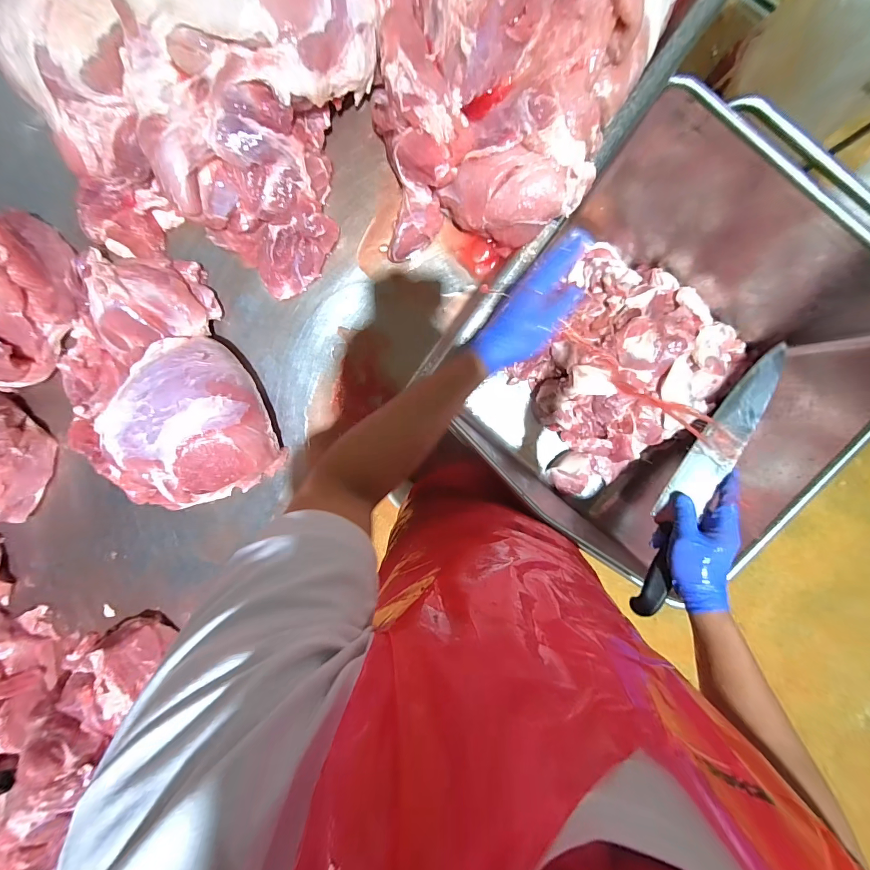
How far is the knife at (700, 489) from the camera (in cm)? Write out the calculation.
Edge pixels: (779, 343), (635, 613)
Real size across the line of sight ≈ 38.4 cm
Size in the image = √((779 − 635)² + (613 − 343)²) = 306 px
Focal length ≈ 370 px
Depth = focal length × real size / size in the image = 370 × 38.4 / 306 = 46.4 cm
